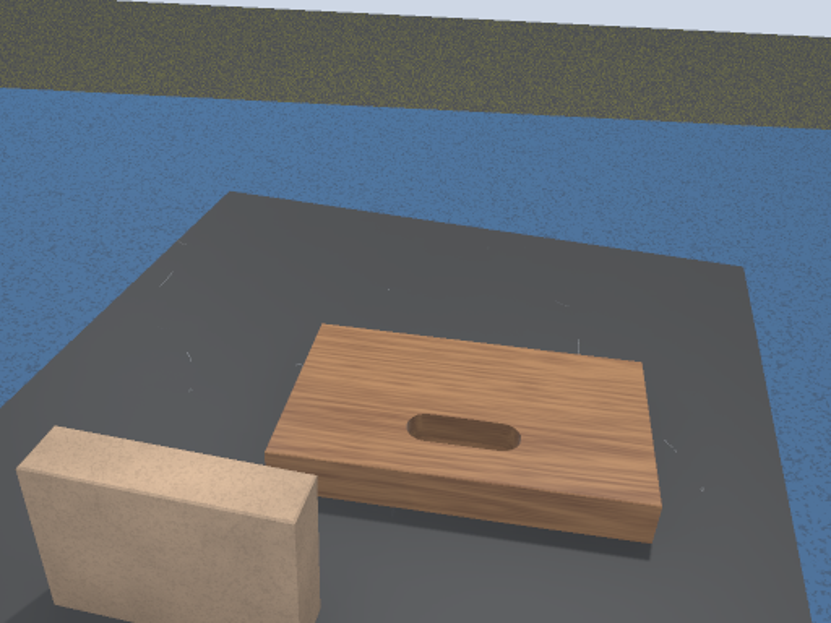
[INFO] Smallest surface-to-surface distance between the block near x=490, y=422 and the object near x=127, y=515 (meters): 0.059m
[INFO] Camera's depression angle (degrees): 33 degrees
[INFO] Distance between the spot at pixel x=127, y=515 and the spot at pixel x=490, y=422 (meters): 0.181m
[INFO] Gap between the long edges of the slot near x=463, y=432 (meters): 0.020m
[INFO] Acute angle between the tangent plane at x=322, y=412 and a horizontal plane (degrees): 0 degrees
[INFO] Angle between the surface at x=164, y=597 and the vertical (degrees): 0 degrees
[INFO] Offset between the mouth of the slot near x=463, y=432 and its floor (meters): 0.015m
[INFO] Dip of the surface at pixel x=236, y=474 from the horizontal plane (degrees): 0 degrees
